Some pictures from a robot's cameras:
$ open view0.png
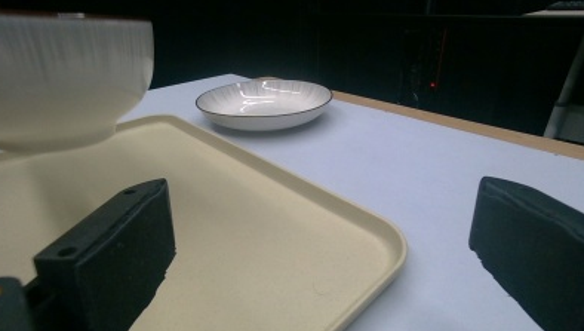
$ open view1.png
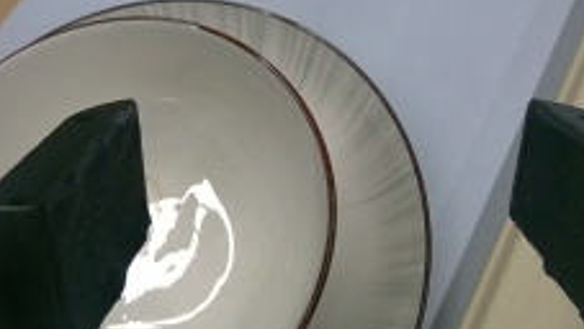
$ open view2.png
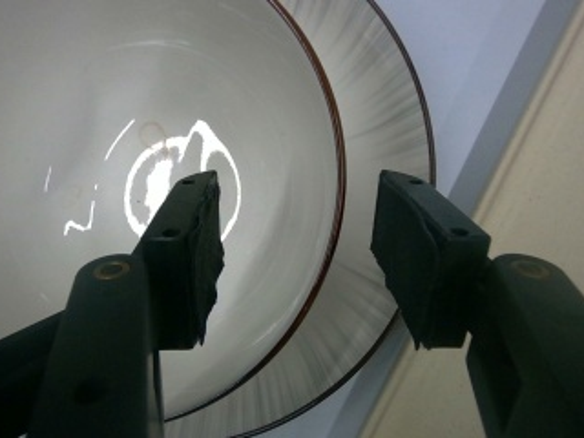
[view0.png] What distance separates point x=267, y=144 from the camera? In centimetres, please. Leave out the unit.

36.3

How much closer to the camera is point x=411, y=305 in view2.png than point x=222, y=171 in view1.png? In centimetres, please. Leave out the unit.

13.0

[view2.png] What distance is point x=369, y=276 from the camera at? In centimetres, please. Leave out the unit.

15.3

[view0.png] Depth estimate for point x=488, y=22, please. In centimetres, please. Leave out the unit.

109.7

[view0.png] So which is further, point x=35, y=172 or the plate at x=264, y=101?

plate at x=264, y=101

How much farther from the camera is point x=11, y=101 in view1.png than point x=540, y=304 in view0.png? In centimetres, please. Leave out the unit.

13.9

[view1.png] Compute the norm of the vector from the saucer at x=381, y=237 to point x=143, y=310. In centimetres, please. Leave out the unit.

9.1

